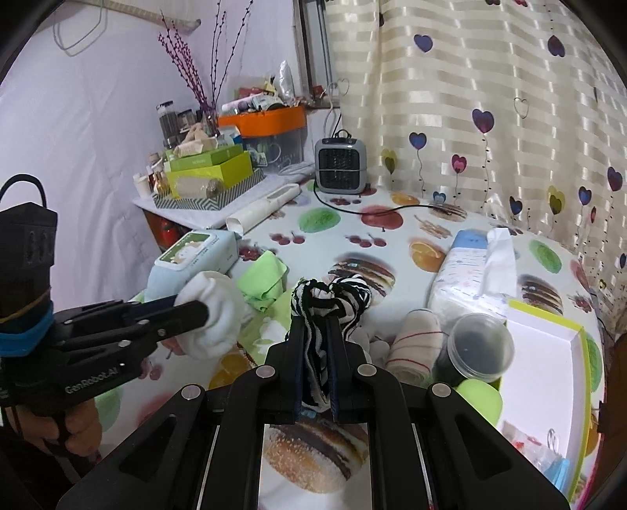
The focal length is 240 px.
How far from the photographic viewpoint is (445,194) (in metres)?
0.551

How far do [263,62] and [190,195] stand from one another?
582mm

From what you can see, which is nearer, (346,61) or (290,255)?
(290,255)

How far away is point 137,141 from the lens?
751 mm

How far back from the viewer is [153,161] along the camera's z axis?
834mm

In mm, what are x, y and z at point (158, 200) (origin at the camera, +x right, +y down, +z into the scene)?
(-497, -204, 650)

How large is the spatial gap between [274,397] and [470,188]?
67.1 centimetres

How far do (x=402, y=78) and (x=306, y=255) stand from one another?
19.86 inches

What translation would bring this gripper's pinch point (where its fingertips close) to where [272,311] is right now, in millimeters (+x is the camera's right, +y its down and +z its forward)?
(-43, 15, 120)

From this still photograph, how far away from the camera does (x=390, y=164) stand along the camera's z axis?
23.80 inches

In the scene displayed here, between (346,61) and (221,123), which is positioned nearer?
(346,61)

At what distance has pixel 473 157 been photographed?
0.476 metres

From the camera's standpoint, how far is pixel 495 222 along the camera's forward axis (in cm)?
41.5

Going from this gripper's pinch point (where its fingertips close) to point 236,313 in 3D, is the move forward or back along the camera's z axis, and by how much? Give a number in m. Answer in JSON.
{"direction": "forward", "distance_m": 0.040}

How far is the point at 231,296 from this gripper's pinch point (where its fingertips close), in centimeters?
7.2

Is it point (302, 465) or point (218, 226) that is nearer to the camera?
point (302, 465)

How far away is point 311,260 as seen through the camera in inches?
14.57

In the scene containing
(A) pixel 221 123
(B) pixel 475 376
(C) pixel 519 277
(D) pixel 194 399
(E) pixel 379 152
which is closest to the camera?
(D) pixel 194 399

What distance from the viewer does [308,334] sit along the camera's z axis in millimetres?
112

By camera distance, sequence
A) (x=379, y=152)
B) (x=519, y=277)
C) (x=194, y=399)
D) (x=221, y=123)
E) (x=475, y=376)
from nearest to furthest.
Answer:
(x=194, y=399), (x=475, y=376), (x=519, y=277), (x=379, y=152), (x=221, y=123)

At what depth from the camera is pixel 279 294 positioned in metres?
0.308

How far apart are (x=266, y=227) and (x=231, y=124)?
469mm

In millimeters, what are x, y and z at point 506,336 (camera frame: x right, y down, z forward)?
(179, 67, 161)

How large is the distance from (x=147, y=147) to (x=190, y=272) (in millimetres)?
939

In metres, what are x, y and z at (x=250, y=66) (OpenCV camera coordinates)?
(-0.240, -0.763, 0.684)

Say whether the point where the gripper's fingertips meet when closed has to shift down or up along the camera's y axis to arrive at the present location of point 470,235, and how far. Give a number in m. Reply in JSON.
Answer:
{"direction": "up", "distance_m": 0.074}

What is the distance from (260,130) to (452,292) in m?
0.676
